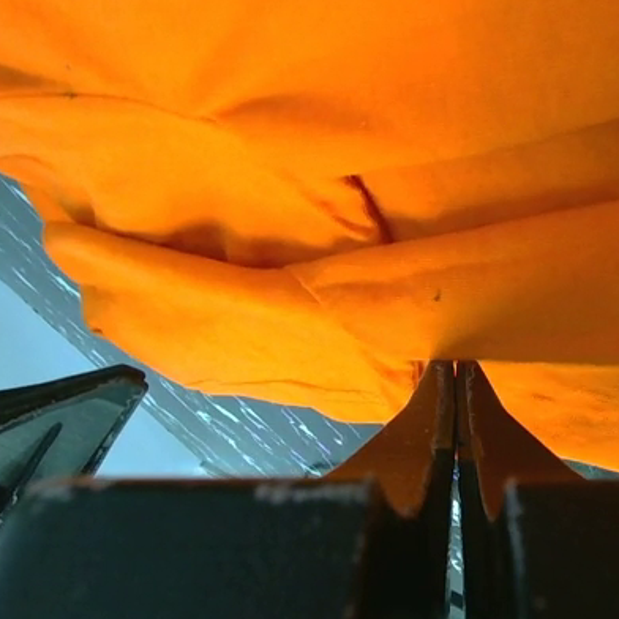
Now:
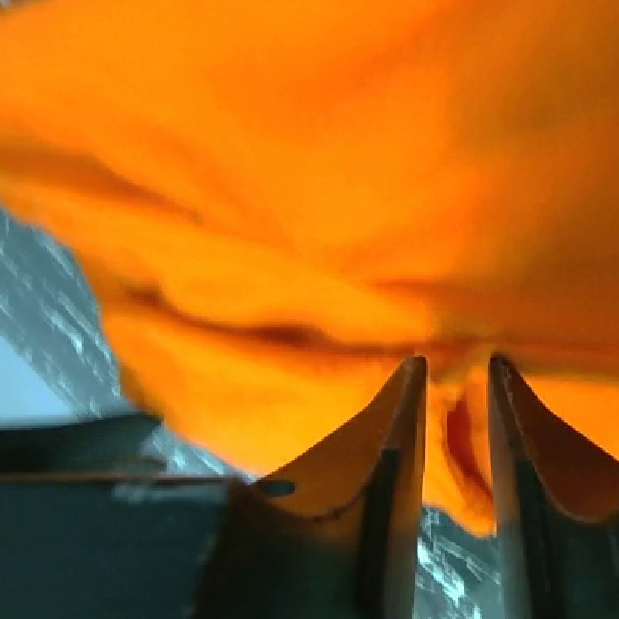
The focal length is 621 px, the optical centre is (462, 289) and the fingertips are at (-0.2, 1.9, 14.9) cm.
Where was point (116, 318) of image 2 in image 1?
[58, 241]
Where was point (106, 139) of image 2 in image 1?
out of view
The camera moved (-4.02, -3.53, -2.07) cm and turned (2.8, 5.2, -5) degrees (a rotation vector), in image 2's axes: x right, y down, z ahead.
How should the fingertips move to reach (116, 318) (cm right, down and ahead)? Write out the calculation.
Same point in image 1: (58, 241)
Lens distortion: small
Corrected for the turn = (58, 241) rotated by (-2.8, -5.2, 5) degrees = (-21, 230)
Disparity in x = -21 − 116 = -137 px
Pixels from centre = -21 − 462 = -483 px
Depth = (focal length × move right − pixels from centre × move ahead) / disparity = (621 × (-4.02) − (-483) × (-2.07)) / (-137) = (-2496.42 − 999.81) / (-137) = -3496.23 / (-137) = 25.5 cm
Right of the camera ≈ -14.4 cm
Down from the camera ≈ 1.2 cm
Offset = (right, down, depth) − fingertips = (-14.4, 1.2, 25.5) − (-0.2, 1.9, 14.9) = (-14.2, -0.7, 10.6) cm
Between the fingers? no
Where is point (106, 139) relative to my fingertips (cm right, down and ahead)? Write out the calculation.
Same point in image 1: out of view, so can't triangulate
Estimated depth ≈ 18.6 cm
Right of the camera = (x − centre x) × depth / focal length = (106 − 462) × 18.6 / 621 = -10.7 cm
Down from the camera = (y − centre y) × depth / focal length = (139 − 289) × 18.6 / 621 = -4.5 cm
Offset = (right, down, depth) − fingertips = (-10.7, -4.5, 18.6) − (-0.2, 1.9, 14.9) = (-10.5, -6.4, 3.7) cm
Between the fingers? no
